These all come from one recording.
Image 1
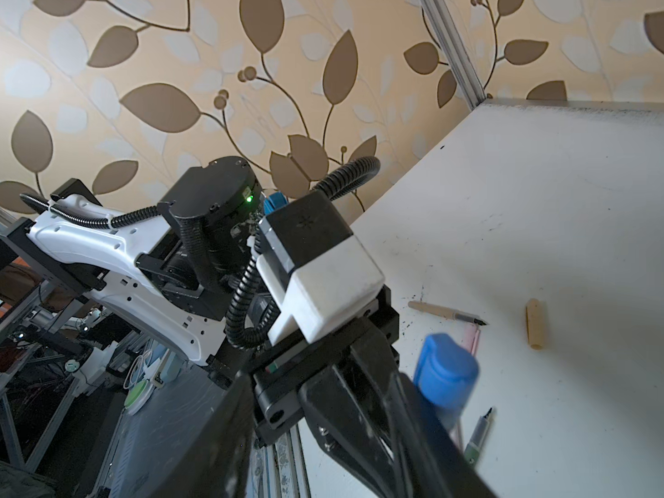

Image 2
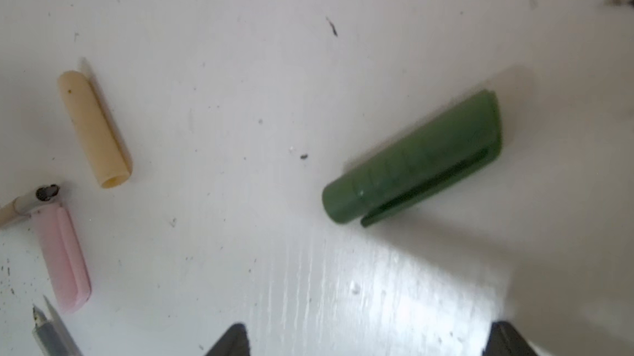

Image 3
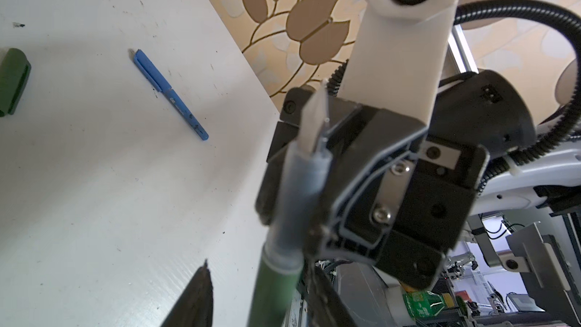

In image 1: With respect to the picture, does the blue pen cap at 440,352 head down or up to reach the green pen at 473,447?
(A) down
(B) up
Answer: (A)
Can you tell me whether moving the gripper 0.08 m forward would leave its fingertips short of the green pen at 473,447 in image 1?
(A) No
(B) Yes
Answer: (B)
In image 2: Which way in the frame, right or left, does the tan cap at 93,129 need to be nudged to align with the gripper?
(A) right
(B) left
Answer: (A)
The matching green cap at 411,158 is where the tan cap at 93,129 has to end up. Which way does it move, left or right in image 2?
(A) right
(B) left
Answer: (A)
